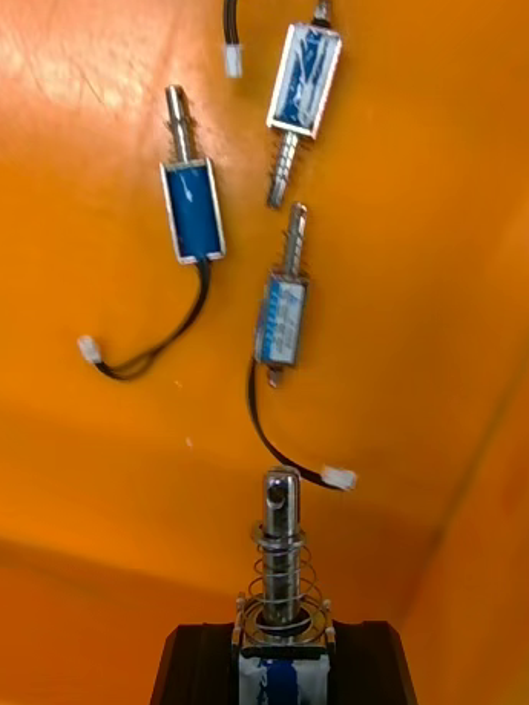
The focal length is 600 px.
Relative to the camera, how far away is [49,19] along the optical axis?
18.3 centimetres

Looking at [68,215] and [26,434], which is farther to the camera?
[26,434]

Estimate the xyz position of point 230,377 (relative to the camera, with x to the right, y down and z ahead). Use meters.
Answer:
(-0.012, 0.009, 0.216)

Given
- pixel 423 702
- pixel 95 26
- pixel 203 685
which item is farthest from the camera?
pixel 423 702

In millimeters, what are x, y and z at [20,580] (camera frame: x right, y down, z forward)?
(-89, 83, 221)

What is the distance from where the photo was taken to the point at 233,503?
23.1 centimetres

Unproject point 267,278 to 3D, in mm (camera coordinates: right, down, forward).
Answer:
(1, -25, 206)

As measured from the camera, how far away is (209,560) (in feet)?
0.78

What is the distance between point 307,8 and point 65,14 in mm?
73

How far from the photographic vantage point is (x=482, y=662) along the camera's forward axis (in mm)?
193

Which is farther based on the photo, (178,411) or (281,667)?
(178,411)

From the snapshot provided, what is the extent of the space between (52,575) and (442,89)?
0.22 meters

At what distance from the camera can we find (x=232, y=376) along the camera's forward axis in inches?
8.51

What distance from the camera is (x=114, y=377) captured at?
0.704ft

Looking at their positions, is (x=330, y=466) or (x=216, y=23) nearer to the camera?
(x=216, y=23)

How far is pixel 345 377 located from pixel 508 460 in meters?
0.07

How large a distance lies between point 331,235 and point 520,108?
0.07 m

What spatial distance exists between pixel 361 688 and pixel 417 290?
0.490 ft

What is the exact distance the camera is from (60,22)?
0.18m

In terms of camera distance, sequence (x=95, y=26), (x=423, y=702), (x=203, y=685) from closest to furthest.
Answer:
1. (x=203, y=685)
2. (x=95, y=26)
3. (x=423, y=702)

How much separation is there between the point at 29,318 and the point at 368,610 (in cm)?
17.6

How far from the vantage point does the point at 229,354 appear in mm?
214

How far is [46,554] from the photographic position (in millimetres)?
232
